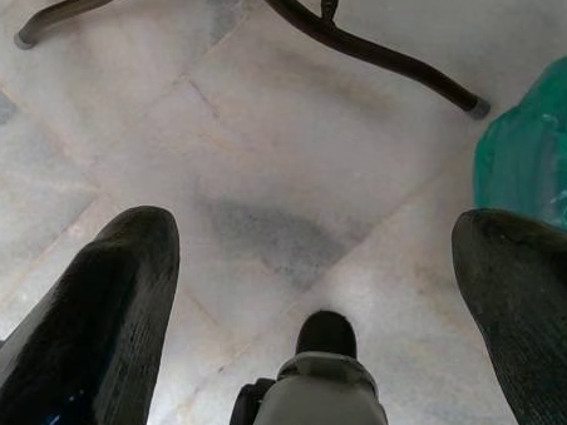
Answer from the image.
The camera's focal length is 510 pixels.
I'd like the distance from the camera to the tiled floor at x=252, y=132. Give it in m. Estimated at 0.666 m.
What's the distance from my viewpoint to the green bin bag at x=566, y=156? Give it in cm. Roughly 36.6 cm.
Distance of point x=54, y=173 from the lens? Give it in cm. Approximately 67.9 cm.
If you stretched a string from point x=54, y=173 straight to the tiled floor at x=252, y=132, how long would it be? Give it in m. Best guess: 0.283 m.
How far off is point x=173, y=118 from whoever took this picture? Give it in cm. Estimated at 67.5 cm.
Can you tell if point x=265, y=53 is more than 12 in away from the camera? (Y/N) Y
